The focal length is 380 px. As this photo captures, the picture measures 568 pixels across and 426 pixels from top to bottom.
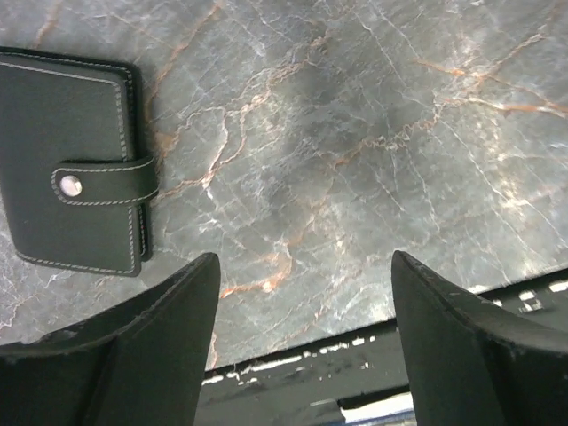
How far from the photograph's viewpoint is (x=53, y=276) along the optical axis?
242 mm

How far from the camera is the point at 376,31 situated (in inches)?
6.00

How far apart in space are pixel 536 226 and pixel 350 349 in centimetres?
11.8

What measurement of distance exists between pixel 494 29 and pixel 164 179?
0.532 feet

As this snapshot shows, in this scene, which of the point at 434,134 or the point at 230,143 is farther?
the point at 230,143

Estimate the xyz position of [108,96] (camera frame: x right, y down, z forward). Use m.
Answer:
(-0.073, -0.049, 0.164)

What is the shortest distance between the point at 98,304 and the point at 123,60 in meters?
0.15

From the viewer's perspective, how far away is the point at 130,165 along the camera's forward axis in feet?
0.59

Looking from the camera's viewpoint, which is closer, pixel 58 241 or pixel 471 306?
pixel 471 306

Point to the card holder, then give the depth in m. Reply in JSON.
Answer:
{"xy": [64, 160], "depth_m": 0.182}

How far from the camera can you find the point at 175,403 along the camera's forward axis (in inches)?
4.01

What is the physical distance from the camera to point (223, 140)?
0.18 metres

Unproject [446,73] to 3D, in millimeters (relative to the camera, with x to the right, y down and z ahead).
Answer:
(67, -57, 153)

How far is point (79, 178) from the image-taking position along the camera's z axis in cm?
17.8

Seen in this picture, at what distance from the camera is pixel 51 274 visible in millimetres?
242

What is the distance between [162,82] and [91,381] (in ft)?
0.48

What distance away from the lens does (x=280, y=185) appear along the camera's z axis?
188 mm
